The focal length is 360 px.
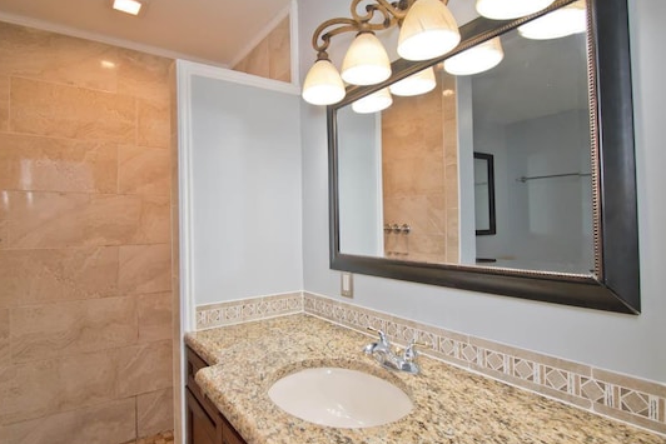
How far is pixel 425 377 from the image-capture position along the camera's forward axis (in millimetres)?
1026

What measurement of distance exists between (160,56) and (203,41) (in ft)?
1.08

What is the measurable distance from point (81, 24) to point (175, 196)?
4.33 ft

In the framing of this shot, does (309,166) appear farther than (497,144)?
Yes

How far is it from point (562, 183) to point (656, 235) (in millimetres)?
207

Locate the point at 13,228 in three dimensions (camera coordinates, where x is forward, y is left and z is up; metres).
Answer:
(1.81, 1.72, -0.03)

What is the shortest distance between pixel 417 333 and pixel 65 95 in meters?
2.24

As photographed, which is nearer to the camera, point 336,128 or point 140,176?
point 336,128

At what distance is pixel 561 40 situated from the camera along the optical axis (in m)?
0.90

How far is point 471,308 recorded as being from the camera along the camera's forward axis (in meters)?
1.07

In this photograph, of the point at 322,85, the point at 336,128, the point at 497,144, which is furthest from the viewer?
the point at 336,128

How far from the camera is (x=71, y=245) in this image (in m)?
1.96

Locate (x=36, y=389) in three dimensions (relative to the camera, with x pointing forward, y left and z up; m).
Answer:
(1.85, 1.62, -0.92)

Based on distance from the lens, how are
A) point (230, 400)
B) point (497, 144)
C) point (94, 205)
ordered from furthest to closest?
point (94, 205)
point (497, 144)
point (230, 400)

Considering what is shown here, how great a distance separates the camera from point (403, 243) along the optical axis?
51.1 inches

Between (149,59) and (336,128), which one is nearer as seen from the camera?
(336,128)

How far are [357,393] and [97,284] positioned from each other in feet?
5.69

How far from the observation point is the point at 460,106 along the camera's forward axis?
1131 millimetres

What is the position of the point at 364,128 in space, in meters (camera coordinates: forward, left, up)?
(1.46, -0.12, 0.37)

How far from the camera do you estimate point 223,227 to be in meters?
1.54

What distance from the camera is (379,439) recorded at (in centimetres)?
73

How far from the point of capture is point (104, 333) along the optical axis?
6.73ft

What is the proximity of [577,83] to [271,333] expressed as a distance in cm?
124
